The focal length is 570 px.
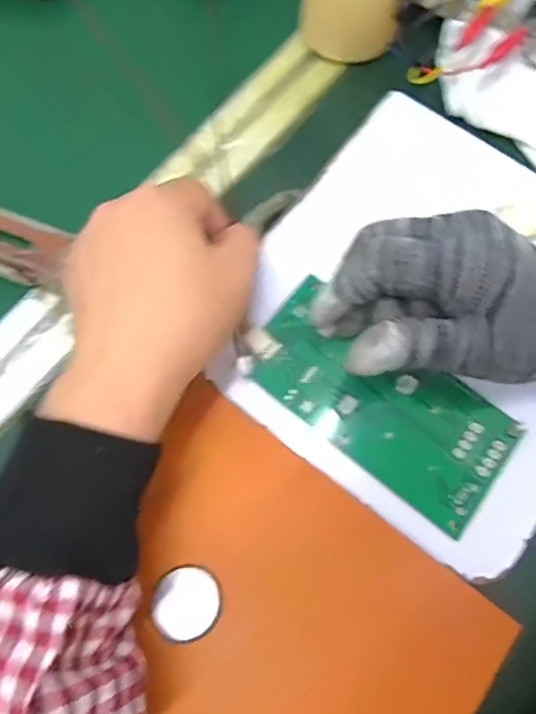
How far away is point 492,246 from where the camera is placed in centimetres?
22.7

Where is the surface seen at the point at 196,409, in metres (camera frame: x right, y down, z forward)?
(-0.037, 0.026, 0.304)

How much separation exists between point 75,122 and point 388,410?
42.3 cm

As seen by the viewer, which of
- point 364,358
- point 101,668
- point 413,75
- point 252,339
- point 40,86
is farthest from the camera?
point 40,86

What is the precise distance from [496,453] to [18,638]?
0.696ft

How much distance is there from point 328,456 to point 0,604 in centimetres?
14.9

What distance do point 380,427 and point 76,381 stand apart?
14.5 centimetres

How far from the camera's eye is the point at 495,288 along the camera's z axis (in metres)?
0.227

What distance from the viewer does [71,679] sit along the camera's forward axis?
0.195m

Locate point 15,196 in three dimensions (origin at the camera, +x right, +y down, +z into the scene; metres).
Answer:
(-0.228, -0.147, 0.522)

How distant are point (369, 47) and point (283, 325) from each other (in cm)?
19.4

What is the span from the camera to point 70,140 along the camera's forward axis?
53.3 cm

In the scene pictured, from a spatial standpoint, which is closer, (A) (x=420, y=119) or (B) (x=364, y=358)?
(B) (x=364, y=358)

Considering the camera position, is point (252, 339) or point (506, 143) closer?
point (252, 339)

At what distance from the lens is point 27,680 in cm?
17.8

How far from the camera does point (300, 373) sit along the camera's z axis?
0.293 metres

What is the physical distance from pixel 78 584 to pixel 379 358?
0.137 m

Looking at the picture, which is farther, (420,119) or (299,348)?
(420,119)

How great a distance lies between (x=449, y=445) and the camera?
0.924 feet

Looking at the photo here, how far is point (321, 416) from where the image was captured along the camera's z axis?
0.290 m

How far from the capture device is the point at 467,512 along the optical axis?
10.78 inches

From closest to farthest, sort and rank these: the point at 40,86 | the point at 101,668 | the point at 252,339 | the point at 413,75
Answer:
1. the point at 101,668
2. the point at 252,339
3. the point at 413,75
4. the point at 40,86

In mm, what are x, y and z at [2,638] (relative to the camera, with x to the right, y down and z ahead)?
(-79, 83, 186)
